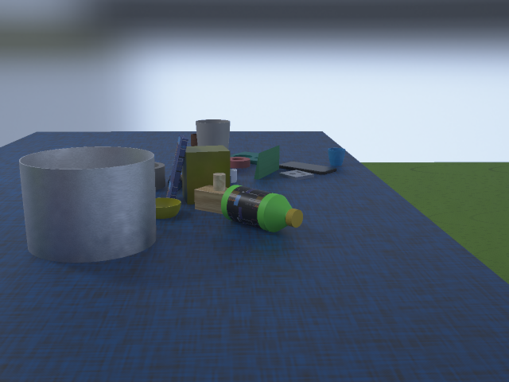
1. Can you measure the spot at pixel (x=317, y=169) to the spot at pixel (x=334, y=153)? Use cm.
Approx. 10 centimeters
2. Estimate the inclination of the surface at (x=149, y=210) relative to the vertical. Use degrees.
Approx. 1 deg
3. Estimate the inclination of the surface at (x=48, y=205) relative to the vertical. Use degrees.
Approx. 1 deg
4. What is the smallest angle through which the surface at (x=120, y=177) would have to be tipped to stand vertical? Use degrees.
Approx. 0 deg
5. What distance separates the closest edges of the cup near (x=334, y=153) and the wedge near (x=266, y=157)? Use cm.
Approx. 15 centimeters
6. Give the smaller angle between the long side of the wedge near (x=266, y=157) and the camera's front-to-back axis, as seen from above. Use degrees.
Approx. 23 deg
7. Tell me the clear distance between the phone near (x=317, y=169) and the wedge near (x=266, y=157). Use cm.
Approx. 1 centimeter
